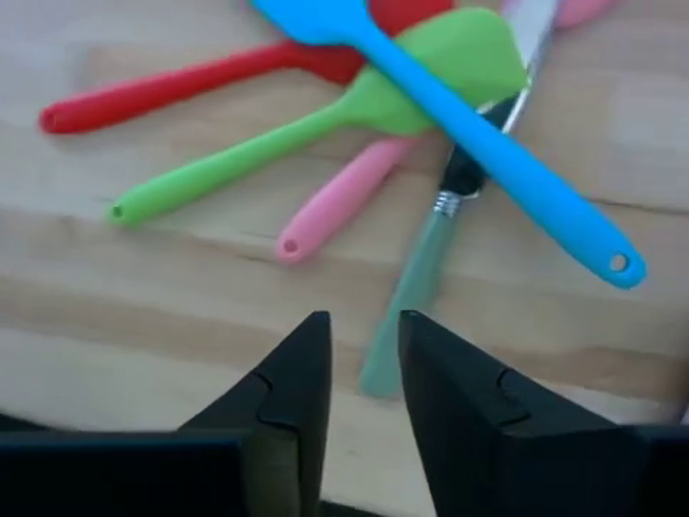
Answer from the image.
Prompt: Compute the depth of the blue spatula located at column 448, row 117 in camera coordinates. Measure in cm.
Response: 18.2 cm

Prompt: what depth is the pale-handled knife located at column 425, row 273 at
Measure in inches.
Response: 8.4 in

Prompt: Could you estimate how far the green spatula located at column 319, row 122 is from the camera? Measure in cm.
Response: 20.4 cm

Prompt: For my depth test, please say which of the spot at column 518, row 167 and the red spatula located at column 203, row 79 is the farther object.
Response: The red spatula located at column 203, row 79

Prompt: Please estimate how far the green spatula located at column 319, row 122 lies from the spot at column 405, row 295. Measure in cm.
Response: 8.6 cm

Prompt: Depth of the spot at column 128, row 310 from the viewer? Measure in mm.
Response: 261 mm

